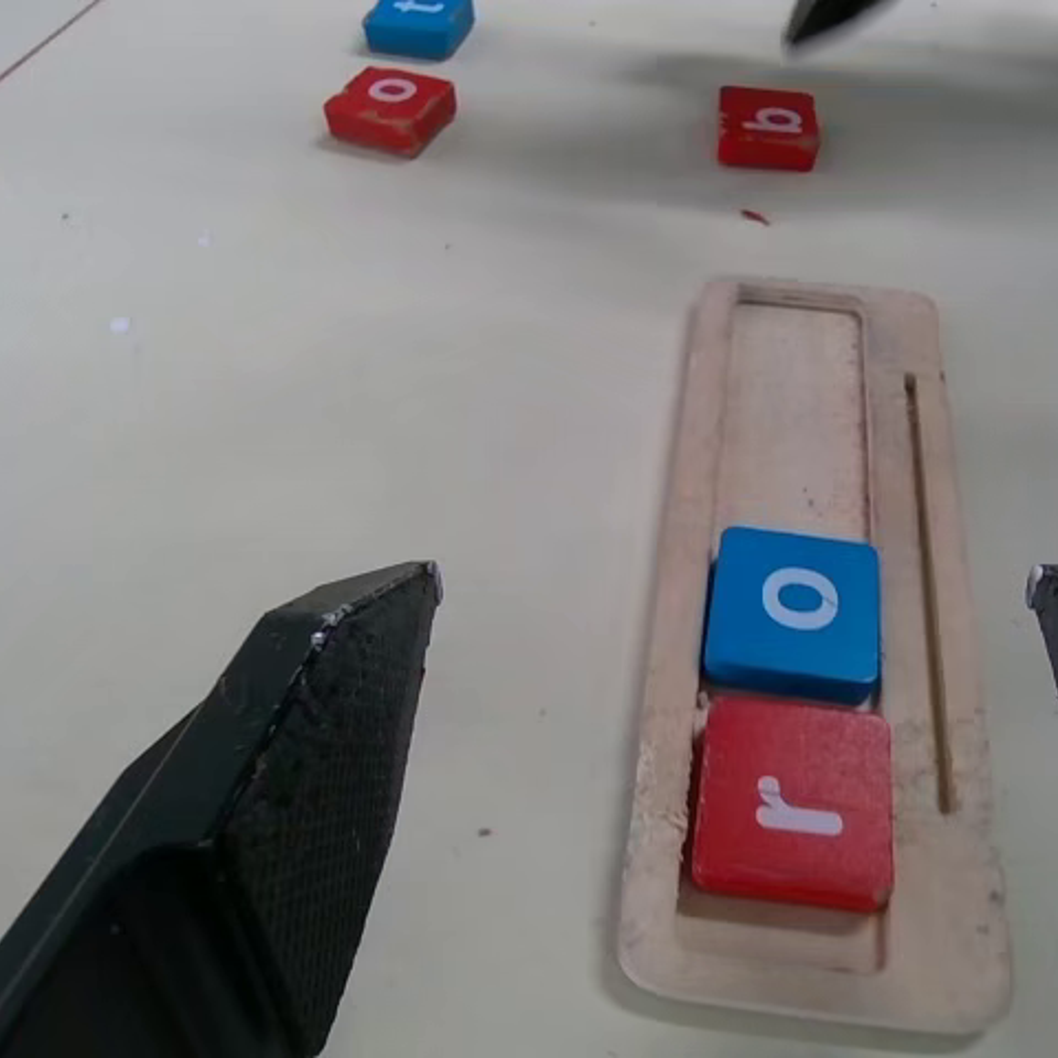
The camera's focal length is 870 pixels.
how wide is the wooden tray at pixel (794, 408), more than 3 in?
No.

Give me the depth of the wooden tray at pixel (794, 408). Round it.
8 in.

